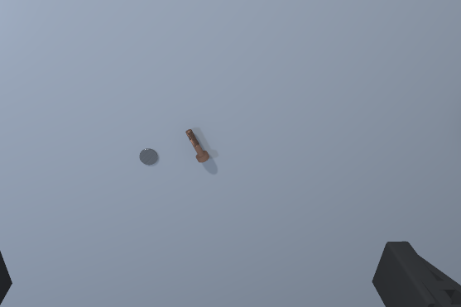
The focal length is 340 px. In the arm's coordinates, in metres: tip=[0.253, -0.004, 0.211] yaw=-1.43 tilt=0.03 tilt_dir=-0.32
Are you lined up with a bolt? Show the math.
Bolt: at (200, 153)
Where the gripper would land: (190, 48)
Gap right in the picture ≈ 0.011 m
Gap up in the picture ≈ -0.121 m
Picture right, in the arm's axes = (cos(yaw), sin(yaw)) = (cos(-1.43), sin(-1.43)) = (0.140, -0.990)
Picture up, in the arm's axes = (-sin(yaw), cos(yaw)) = (0.990, 0.140)
Move = gap right × picture right + gap up × picture up = 0.011 × (0.140, -0.990) + (-0.121) × (0.990, 0.140) = (-0.118, -0.028) m
Goal = tip + move = (0.253, -0.004) + (-0.118, -0.028) = (0.135, -0.032) m
Length of the move = √((-0.118)² + (-0.028)²) = 0.121 m
Lined up (within 0.02 m)? 0.121 ≥ 0.02, so no
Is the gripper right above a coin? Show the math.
Coin: at (148, 156)
Where the gripper would land: (190, 48)
Gap right in the picture ≈ -0.052 m
Gap up in the picture ≈ -0.130 m
Picture right, in the arm's axes = (cos(yaw), sin(yaw)) = (cos(-1.43), sin(-1.43)) = (0.140, -0.990)
Picture up, in the arm's axes = (-sin(yaw), cos(yaw)) = (0.990, 0.140)
Move = gap right × picture right + gap up × picture up = -0.052 × (0.140, -0.990) + (-0.130) × (0.990, 0.140) = (-0.136, 0.033) m
Goal = tip + move = (0.253, -0.004) + (-0.136, 0.033) = (0.117, 0.029) m
Length of the move = √((-0.136)² + 0.033²) = 0.140 m
Lined up (within 0.02 m)? 0.140 ≥ 0.02, so no
